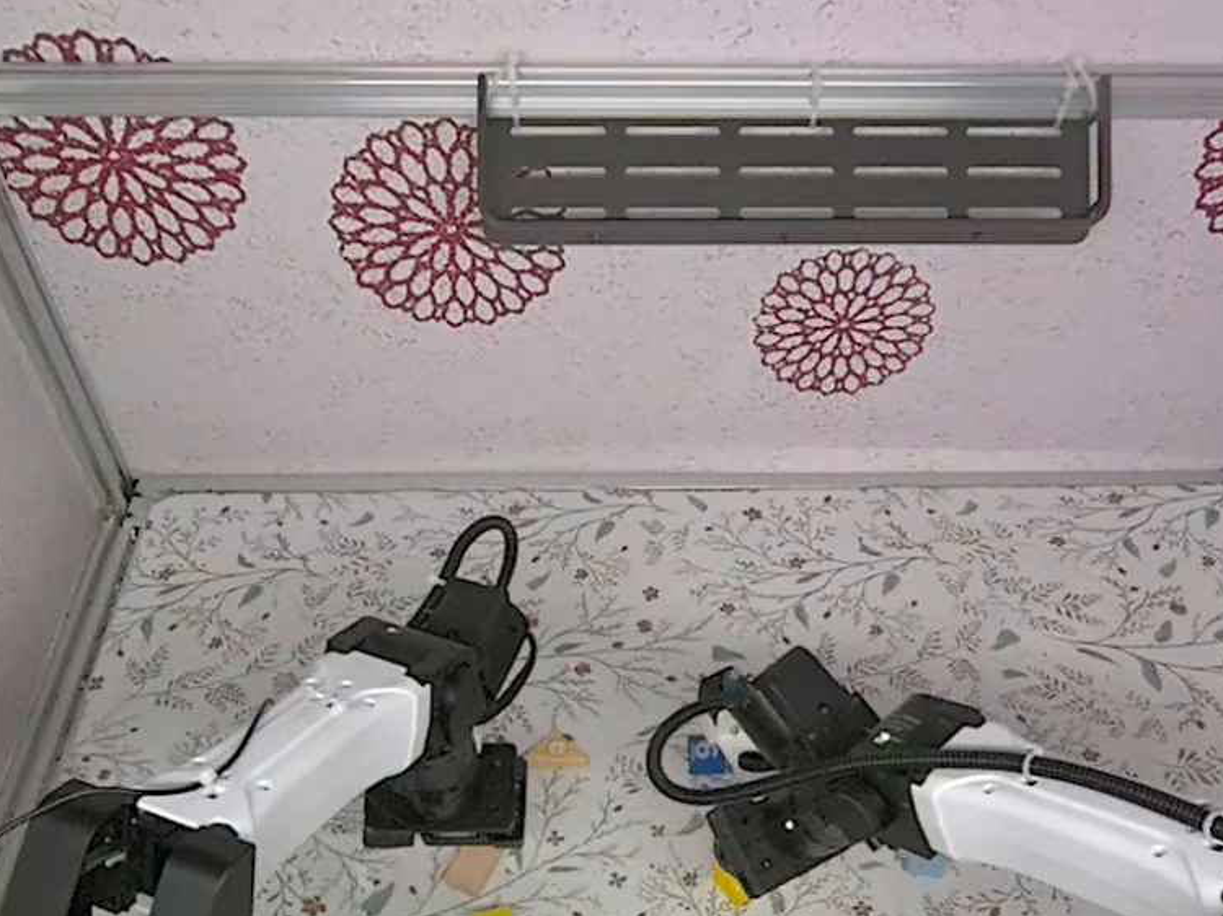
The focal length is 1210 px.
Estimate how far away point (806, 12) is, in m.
0.919
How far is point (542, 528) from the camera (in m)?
1.205
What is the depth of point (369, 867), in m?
0.966
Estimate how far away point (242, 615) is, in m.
1.133
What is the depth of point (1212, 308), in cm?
113.7
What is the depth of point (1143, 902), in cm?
54.1
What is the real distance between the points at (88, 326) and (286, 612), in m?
0.324
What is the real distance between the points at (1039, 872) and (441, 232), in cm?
75.2
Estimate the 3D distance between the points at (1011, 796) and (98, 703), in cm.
82.6
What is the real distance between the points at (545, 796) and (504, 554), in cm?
23.1
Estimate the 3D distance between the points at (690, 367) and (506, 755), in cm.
49.6
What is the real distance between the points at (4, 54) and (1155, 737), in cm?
108.6
